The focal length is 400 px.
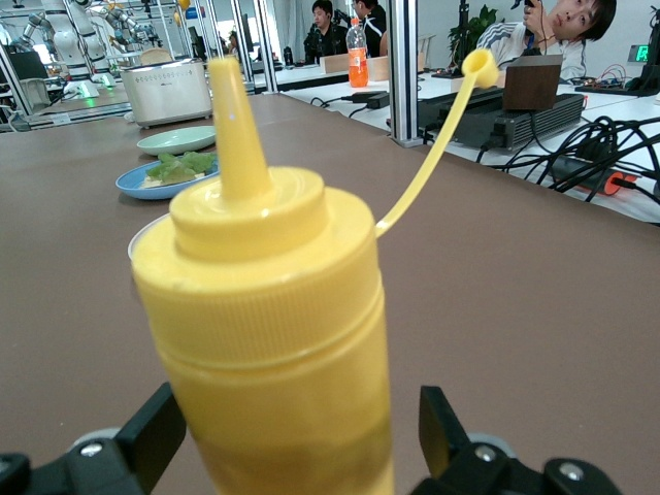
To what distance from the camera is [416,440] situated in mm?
221

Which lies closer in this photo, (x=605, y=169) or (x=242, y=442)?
(x=242, y=442)

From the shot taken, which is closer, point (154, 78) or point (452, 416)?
point (452, 416)

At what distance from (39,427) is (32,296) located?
207mm

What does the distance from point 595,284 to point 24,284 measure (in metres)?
0.568

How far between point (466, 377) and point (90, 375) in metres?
0.270

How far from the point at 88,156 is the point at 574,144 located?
1.075 m

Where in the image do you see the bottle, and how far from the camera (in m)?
(267,309), 0.083 m

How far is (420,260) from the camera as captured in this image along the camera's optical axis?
0.392 meters

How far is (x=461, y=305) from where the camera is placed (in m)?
0.323

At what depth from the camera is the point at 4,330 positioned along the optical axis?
35.9 centimetres

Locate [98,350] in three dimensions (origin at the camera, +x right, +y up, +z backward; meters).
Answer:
(-0.190, -0.082, -0.321)

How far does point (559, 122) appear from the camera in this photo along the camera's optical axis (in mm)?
736

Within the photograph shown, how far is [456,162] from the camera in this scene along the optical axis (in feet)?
2.135

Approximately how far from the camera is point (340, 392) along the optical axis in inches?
3.94

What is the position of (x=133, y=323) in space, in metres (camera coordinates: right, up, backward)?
(-0.174, -0.065, -0.348)

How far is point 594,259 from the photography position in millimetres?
363

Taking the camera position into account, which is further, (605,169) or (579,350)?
(605,169)
